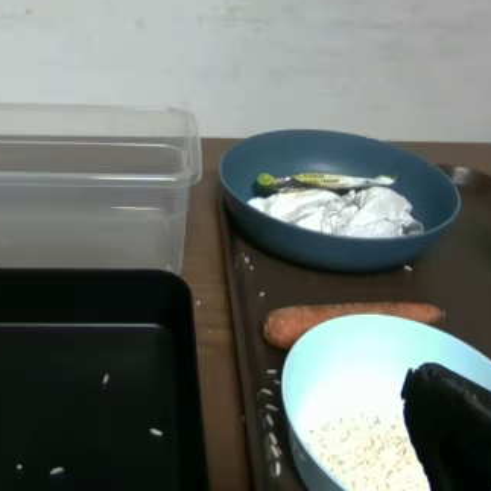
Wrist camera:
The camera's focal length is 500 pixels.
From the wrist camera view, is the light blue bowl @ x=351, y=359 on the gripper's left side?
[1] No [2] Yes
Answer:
1
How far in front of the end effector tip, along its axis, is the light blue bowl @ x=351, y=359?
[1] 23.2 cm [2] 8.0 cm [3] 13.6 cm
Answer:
3
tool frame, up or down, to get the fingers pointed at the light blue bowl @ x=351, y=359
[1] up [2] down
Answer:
2
